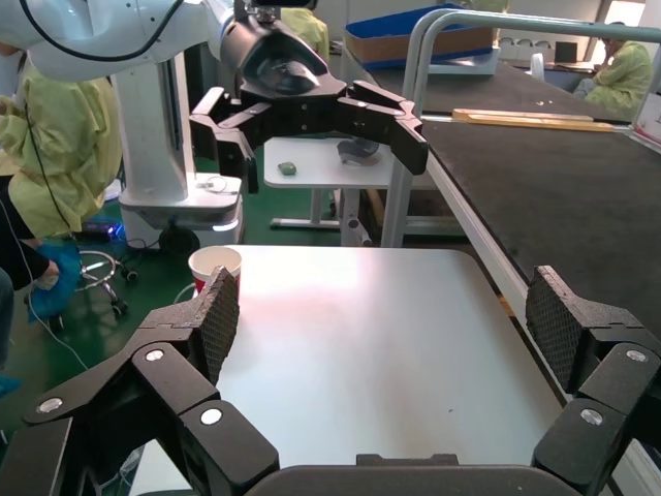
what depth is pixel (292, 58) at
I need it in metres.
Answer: 0.35 metres
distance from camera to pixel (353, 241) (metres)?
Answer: 1.58 metres
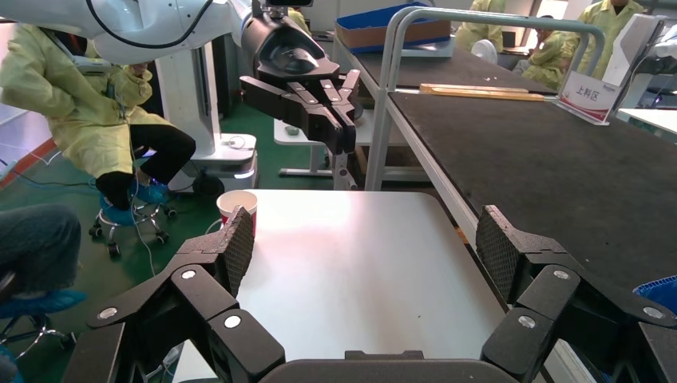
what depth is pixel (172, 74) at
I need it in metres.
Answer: 1.96 metres
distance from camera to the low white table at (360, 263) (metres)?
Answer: 0.77 metres
